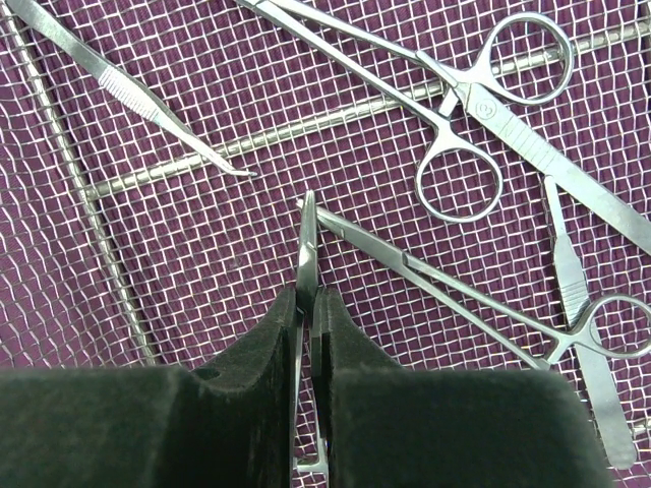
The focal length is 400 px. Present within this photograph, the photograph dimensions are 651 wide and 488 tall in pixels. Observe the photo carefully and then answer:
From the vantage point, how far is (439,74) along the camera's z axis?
130 mm

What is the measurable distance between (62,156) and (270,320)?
10.5 cm

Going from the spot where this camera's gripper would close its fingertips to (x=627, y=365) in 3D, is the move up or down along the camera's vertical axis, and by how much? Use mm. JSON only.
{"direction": "down", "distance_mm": 29}

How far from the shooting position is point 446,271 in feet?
0.495

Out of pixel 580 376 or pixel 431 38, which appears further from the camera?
pixel 580 376

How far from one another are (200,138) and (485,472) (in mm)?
139

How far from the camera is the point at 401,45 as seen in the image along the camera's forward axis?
13.0cm

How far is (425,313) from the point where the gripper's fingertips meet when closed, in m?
0.045

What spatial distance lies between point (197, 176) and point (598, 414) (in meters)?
0.182

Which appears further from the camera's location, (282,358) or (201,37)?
(201,37)

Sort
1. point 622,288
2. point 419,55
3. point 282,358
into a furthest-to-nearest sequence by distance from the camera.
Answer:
point 622,288 > point 419,55 > point 282,358

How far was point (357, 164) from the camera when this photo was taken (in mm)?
143

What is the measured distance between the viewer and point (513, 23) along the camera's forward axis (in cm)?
13.2

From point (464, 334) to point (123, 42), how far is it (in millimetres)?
164

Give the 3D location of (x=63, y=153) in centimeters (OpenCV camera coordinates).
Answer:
(-9.7, -3.4, 14.6)

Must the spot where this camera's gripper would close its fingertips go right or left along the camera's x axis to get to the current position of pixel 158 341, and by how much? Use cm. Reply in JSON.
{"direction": "left", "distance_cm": 6.1}

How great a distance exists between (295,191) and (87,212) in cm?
8.0

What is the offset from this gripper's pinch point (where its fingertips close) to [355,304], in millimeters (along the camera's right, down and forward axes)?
(18, 4, 5)

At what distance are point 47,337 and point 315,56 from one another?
0.133 metres

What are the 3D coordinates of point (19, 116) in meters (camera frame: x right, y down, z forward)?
(-0.110, -0.046, 0.141)

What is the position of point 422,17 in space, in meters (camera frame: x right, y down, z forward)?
(0.032, -0.076, 0.132)

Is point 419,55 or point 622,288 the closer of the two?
point 419,55

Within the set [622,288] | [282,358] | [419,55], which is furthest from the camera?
[622,288]

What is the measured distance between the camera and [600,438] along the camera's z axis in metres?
0.160

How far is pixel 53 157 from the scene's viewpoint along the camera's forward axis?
146 mm

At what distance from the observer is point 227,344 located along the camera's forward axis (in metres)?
0.160

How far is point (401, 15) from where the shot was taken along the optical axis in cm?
13.2
